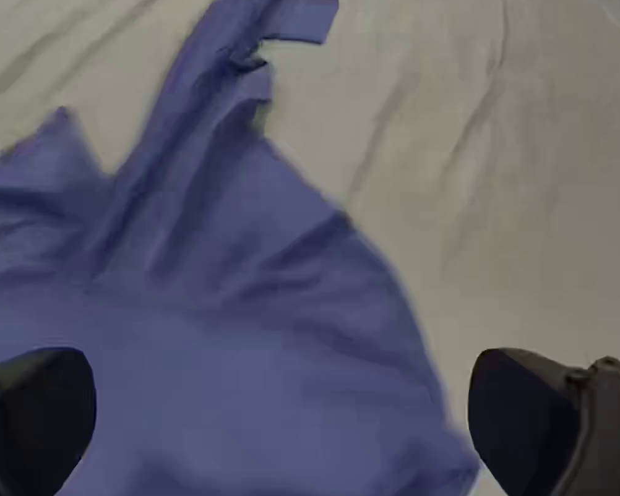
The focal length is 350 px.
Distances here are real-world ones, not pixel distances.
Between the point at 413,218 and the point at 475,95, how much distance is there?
6.11 inches

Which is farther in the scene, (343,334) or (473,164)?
(473,164)

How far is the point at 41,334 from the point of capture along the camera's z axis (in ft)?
0.57

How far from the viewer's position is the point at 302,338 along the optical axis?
187 mm

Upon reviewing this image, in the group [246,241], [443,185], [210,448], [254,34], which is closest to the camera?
[210,448]

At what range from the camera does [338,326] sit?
19.1 cm

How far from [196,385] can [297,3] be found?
1.268 feet

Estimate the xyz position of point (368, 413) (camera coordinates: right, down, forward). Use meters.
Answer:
(0.031, 0.087, 0.172)

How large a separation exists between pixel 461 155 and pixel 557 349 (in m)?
0.16

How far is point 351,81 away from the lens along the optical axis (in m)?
0.28

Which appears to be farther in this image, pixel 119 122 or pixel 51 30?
pixel 51 30

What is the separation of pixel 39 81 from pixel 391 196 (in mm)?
381

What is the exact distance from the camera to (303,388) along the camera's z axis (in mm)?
176

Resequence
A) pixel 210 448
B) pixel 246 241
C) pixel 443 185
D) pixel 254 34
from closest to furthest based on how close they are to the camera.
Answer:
pixel 210 448, pixel 246 241, pixel 443 185, pixel 254 34

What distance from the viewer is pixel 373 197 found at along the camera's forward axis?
0.24 meters

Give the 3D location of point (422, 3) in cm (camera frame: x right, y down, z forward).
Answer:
(14.9, -29.5, 35.1)

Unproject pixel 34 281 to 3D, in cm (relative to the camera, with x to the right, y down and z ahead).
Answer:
(-18.1, 2.9, 18.7)

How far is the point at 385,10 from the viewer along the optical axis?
337 millimetres

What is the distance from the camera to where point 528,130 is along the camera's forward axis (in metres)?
0.27

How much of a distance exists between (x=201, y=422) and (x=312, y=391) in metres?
0.06

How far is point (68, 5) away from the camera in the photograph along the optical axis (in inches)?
13.72

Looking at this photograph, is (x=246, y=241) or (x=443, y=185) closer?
(x=246, y=241)

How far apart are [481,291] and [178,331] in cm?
18.4
